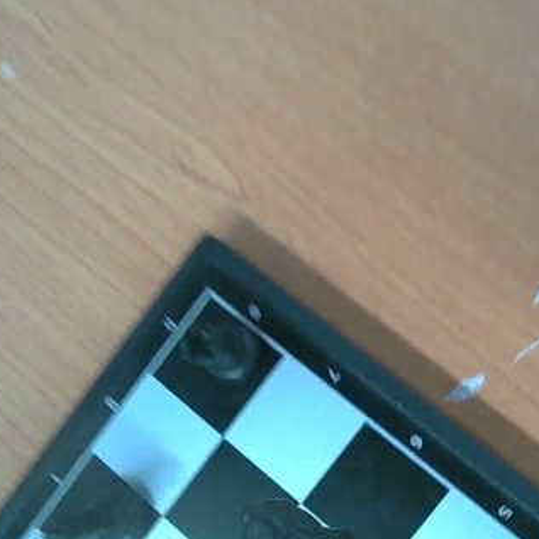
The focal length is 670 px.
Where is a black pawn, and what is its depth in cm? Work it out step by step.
Location: (221, 346)
Opposite edges: (191, 328), (254, 365)
Span in the image = √((254 - 191)² + (365 - 328)²) = 73 px
Real span ≈ 2.4 cm
Depth = focal length × real span / span in the image = 670 × 2.4 / 73 = 22.0 cm
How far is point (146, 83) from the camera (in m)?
0.24
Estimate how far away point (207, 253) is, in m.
0.21
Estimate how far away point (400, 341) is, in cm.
21.3
